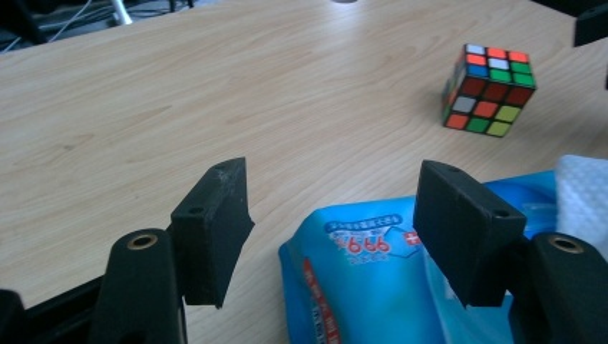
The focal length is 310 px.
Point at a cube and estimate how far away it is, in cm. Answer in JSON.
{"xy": [491, 86], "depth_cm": 25.6}
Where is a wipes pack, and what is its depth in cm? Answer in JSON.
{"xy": [370, 295], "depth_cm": 12.7}
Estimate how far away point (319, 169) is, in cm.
26.0
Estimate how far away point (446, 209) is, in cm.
8.3
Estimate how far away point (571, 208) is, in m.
0.149
